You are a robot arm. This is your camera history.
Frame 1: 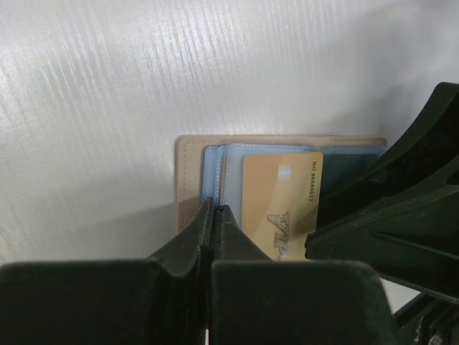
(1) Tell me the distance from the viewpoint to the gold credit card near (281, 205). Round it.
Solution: 16 cm.
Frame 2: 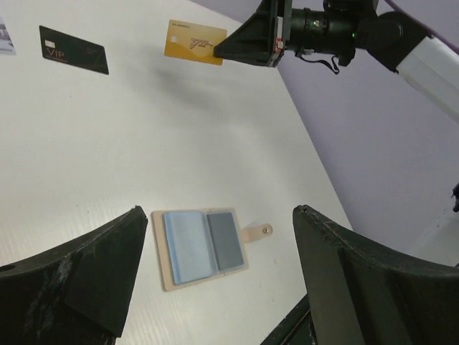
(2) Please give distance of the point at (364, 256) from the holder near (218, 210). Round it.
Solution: 39 cm.
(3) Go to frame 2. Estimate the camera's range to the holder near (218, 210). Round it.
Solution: 47 cm.
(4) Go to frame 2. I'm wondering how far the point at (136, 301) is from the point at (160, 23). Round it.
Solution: 51 cm.
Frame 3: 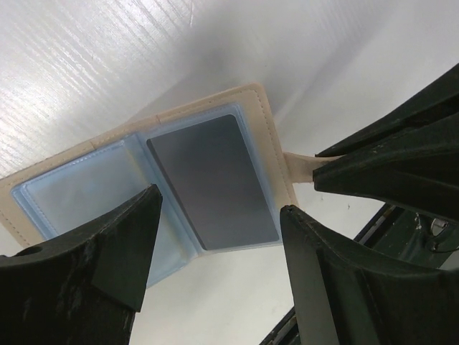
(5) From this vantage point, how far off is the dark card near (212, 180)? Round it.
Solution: 16 cm.
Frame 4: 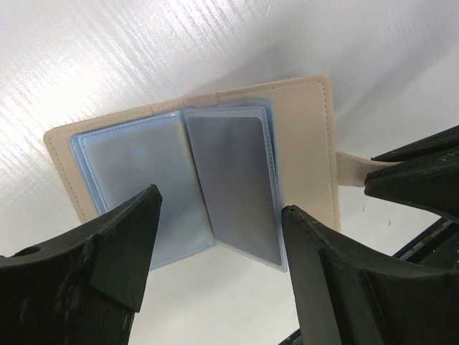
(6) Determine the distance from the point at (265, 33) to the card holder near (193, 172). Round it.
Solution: 9 cm.
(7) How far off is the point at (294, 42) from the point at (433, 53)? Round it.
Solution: 11 cm.
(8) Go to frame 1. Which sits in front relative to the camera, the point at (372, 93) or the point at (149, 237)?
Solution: The point at (149, 237).
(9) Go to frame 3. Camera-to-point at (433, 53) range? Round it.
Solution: 24 cm.
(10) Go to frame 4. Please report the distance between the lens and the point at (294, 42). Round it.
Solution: 17 cm.
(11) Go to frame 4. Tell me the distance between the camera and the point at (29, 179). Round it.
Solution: 16 cm.
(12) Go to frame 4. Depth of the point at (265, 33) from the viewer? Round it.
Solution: 17 cm.
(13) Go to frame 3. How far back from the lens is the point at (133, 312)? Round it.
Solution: 11 cm.
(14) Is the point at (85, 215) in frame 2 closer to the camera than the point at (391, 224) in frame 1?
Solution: No.
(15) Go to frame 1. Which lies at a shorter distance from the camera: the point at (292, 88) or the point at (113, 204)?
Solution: The point at (113, 204).
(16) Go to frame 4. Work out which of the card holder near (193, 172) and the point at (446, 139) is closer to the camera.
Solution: The point at (446, 139).
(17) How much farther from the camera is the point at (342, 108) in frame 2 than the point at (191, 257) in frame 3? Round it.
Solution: 60 cm.
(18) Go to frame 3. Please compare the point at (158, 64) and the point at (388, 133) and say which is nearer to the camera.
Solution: The point at (388, 133).
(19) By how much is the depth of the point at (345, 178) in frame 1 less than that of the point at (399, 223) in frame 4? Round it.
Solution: 6 cm.
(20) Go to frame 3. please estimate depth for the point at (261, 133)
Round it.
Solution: 14 cm.
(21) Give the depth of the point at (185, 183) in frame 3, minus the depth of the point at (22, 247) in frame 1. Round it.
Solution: 5 cm.
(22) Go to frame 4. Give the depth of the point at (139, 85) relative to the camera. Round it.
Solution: 16 cm.
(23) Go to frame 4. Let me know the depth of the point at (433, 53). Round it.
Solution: 20 cm.
